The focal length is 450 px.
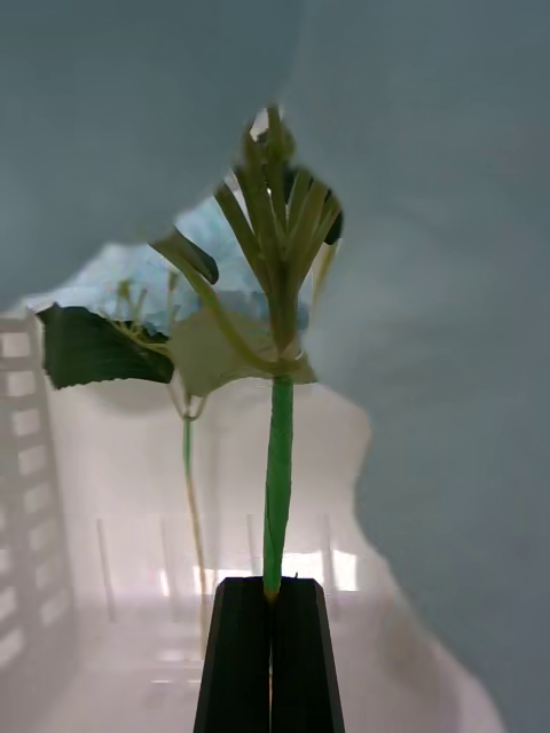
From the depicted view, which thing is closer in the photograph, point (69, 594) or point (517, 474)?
point (517, 474)

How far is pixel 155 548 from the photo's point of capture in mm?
310

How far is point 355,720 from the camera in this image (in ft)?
0.852

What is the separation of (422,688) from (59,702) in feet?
0.789

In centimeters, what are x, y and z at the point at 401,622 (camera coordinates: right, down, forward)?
(8.5, 16.8, 29.2)

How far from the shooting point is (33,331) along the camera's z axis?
30.6 centimetres

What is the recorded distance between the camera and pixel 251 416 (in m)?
0.293

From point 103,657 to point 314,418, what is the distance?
0.231m

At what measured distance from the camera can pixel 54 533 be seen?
1.012 ft

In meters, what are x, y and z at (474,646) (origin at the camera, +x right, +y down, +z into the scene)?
(0.133, 0.185, 0.293)

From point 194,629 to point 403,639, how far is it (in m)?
0.142

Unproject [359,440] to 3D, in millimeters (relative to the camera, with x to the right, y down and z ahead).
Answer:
(55, 47, 286)

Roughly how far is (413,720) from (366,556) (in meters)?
0.124

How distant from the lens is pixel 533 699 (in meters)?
0.289

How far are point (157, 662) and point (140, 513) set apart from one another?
0.107 meters

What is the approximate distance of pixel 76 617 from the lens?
320mm

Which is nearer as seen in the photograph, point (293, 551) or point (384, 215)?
point (384, 215)

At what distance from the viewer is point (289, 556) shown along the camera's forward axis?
0.975ft

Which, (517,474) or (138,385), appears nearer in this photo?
(517,474)

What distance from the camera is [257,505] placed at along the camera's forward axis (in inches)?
11.71

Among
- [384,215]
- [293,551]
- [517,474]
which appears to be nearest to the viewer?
[384,215]

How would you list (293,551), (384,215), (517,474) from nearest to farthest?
(384,215), (517,474), (293,551)

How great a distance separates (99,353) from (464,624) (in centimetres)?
28.9
